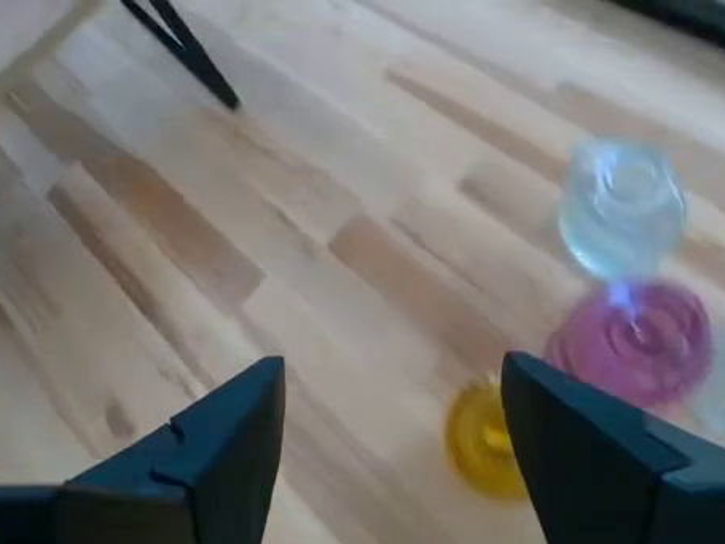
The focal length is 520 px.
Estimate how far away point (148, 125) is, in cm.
46.2
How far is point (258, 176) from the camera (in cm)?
41.4
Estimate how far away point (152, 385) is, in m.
0.381
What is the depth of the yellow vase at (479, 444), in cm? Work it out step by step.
Physical span ≈ 6.3 cm
Edges: (466, 390), (493, 496)
Span in pixels = sqrt((493 - 466)^2 + (496 - 390)^2) = 109 px
Depth = focal length * physical span / span in pixels = 520 * 6.3 / 109 = 30.1 cm
